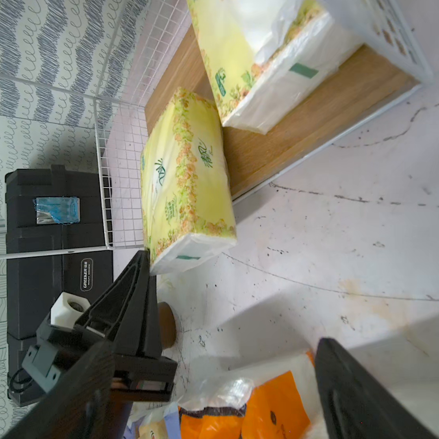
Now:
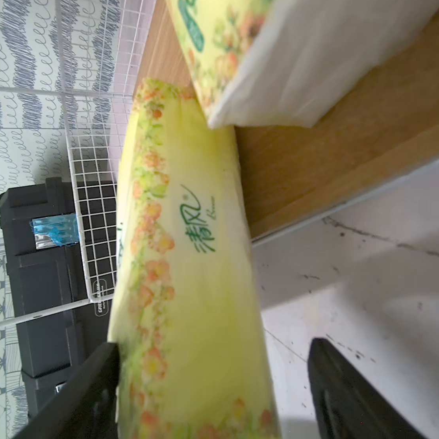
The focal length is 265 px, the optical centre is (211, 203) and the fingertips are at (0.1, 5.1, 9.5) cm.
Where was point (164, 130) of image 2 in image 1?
[189, 113]
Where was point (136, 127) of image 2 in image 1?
[173, 110]
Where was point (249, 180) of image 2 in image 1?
[232, 162]
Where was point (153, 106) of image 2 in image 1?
[184, 101]
